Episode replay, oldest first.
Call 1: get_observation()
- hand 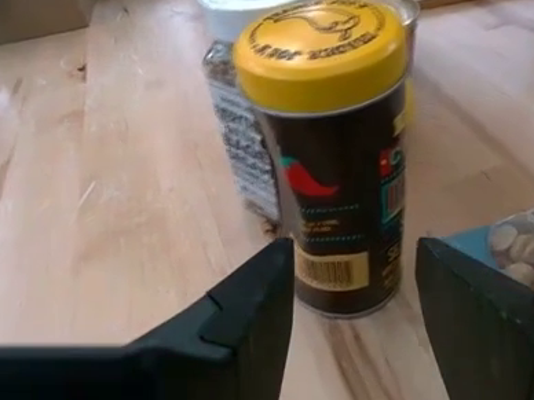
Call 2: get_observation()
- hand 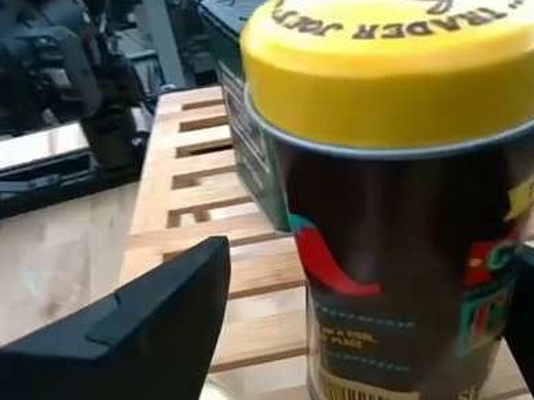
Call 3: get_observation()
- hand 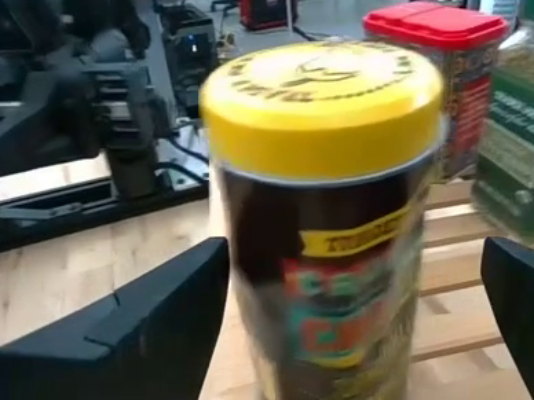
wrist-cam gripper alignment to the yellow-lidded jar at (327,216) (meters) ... left by 0.009 / up by 0.021
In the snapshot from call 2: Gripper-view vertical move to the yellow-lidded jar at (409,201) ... up
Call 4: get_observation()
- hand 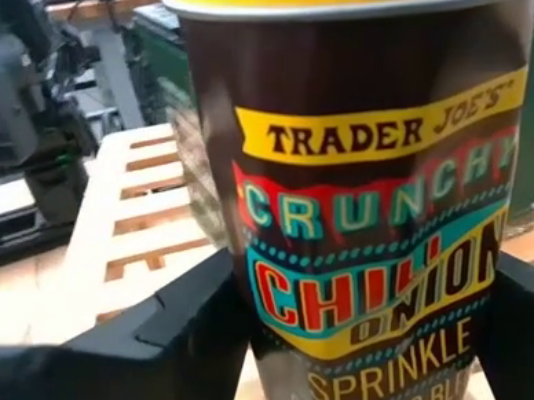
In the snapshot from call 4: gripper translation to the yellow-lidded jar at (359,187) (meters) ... left by 0.005 / up by 0.034 / back by 0.038
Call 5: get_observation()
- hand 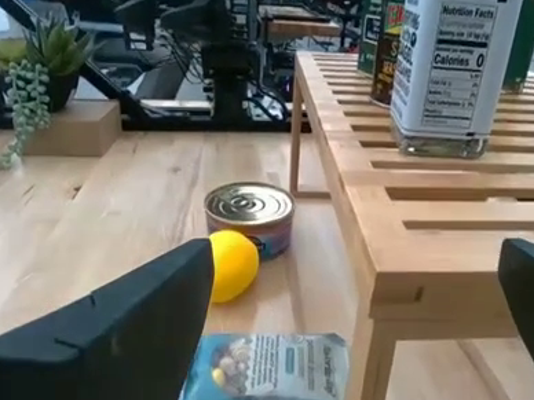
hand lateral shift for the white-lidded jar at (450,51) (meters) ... right by 0.047
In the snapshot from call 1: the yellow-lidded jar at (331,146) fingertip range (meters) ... 0.033
